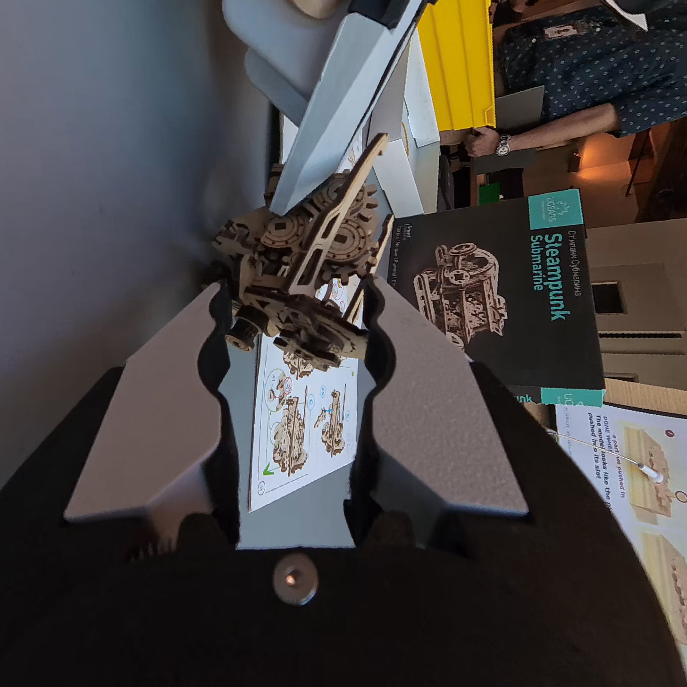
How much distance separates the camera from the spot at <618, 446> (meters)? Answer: 0.385 meters
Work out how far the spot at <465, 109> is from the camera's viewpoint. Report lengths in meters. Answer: 0.494 meters
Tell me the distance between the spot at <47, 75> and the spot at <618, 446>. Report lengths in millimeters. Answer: 468 millimeters
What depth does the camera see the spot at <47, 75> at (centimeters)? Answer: 9.3 centimeters
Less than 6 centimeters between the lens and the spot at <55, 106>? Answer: no
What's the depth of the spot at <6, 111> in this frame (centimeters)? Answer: 8.4 centimeters
